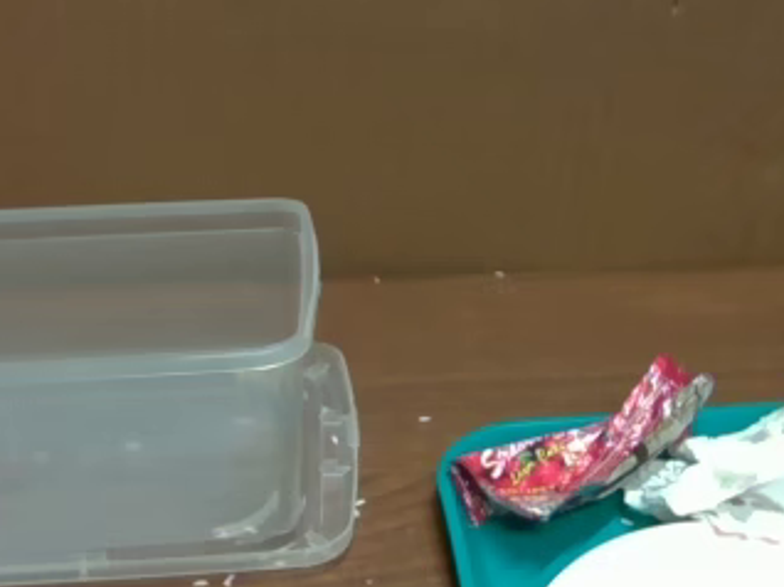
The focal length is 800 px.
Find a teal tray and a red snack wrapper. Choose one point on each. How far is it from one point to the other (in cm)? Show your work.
Teal tray: at (511, 556), depth: about 34.6 cm
Red snack wrapper: at (538, 477), depth: about 36.4 cm
Difference in the image plane: about 3.5 cm
Depth difference = 36.4 - 34.6 = 1.8 cm
Straight-line distance = sqrt(difference in the image plane^2 + depth difference^2) = sqrt(3.5^2 + 1.8^2) = 3.9 cm
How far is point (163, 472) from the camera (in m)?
0.383
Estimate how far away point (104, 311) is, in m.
0.452
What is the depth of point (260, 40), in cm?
52.8
